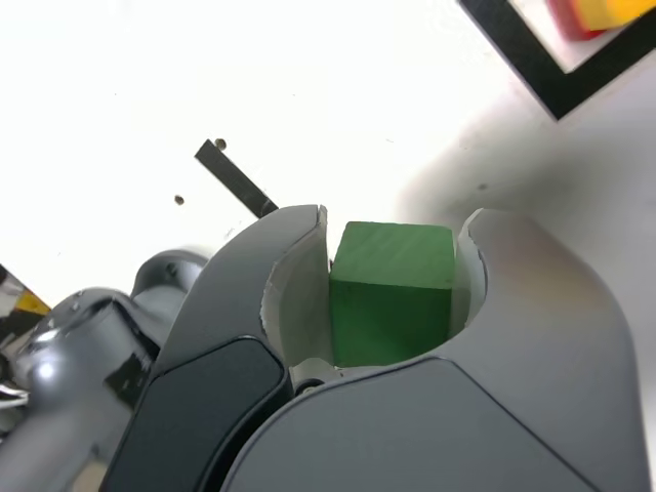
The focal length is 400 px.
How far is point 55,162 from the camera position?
0.337 meters

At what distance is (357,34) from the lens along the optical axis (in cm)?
23.2

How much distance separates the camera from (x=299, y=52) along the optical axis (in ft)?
0.804

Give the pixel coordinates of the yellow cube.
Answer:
(620, 11)

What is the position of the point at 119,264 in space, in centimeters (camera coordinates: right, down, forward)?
(-19.2, 1.7, 37.1)

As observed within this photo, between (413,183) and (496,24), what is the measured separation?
0.099 metres

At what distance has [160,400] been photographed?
66mm

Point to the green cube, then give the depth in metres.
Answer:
[392, 291], 0.116 metres

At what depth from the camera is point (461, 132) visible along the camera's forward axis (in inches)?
9.46

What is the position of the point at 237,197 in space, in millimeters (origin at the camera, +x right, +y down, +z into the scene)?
(-66, -37, 303)

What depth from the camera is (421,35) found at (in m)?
0.223

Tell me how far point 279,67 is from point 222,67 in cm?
4.0

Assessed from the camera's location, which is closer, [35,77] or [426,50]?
[426,50]

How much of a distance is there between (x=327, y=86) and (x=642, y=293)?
240mm

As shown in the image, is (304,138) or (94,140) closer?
(304,138)

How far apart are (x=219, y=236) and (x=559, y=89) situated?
0.251 m

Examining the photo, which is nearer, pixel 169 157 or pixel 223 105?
pixel 223 105

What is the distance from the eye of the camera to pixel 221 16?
24.8 cm

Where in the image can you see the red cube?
(566,13)

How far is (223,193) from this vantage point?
30.5 centimetres
